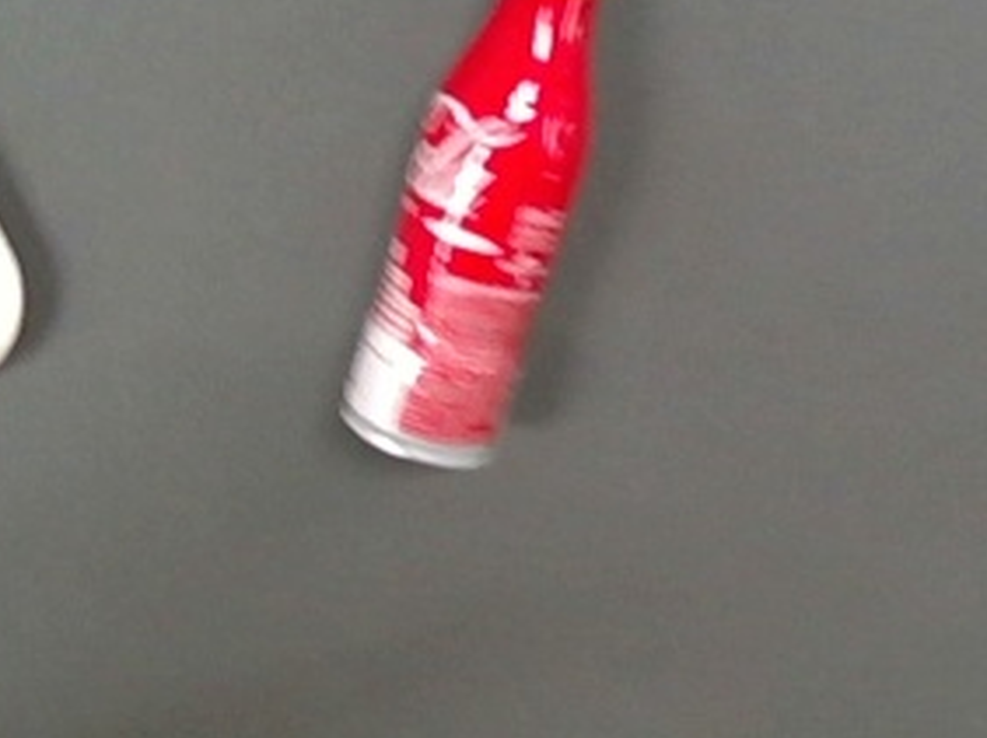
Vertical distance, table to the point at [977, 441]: 0.0 inches
